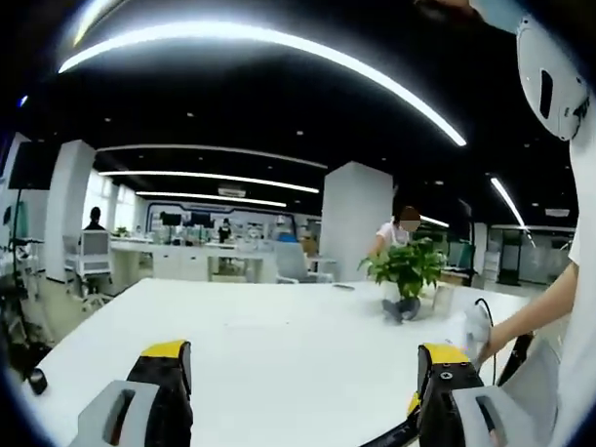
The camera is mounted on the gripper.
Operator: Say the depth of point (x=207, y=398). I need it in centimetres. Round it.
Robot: The distance between the lens and point (x=207, y=398) is 23 cm.
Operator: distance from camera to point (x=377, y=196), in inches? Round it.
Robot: From where the picture was taken, point (x=377, y=196) is about 124 in away.
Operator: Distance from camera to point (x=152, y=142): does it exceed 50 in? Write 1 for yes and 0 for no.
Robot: 1
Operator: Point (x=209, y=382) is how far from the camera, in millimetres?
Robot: In camera coordinates, point (x=209, y=382) has a depth of 280 mm.
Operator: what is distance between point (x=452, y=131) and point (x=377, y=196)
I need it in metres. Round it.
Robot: A string stretched from point (x=452, y=131) to point (x=377, y=196) would measure 1.64 m.
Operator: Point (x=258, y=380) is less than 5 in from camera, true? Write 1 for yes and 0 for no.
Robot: 0
